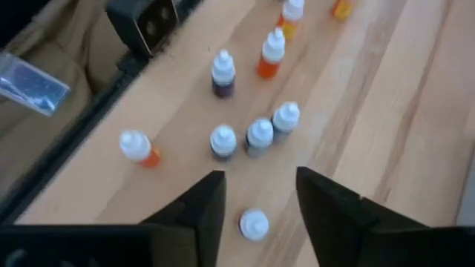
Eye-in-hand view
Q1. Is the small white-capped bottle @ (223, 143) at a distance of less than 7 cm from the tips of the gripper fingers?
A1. yes

